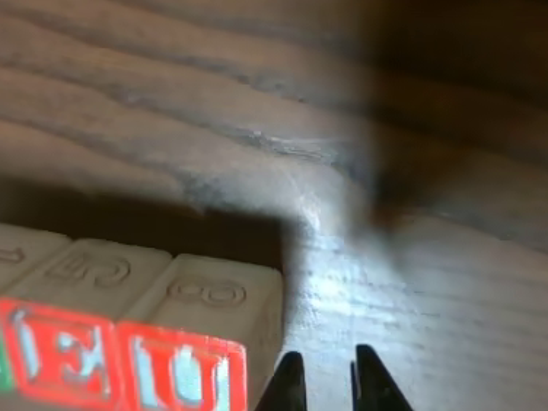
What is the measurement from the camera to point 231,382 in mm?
104

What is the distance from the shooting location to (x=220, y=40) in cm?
10.5

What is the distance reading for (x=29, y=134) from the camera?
0.422 ft

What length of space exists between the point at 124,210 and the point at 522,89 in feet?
0.33

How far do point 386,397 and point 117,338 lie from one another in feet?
0.21

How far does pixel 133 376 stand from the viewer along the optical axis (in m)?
0.11

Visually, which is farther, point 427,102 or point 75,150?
point 75,150

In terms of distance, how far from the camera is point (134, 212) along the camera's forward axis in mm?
129

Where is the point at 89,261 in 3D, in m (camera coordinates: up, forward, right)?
(-0.015, 0.126, -0.047)

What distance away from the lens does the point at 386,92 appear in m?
0.10

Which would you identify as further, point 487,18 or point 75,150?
point 75,150

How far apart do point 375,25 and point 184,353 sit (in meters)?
0.08

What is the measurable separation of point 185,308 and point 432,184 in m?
0.06

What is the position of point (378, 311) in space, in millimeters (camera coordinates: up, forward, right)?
(-27, 121, 27)

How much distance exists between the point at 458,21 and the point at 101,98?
0.08 m

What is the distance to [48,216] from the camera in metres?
0.14

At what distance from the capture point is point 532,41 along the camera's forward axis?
0.09 m

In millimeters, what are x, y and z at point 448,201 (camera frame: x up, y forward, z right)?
(1, 104, 40)

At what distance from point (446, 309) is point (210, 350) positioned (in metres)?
0.06

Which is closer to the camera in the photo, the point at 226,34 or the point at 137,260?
the point at 226,34

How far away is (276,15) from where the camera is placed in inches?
3.92
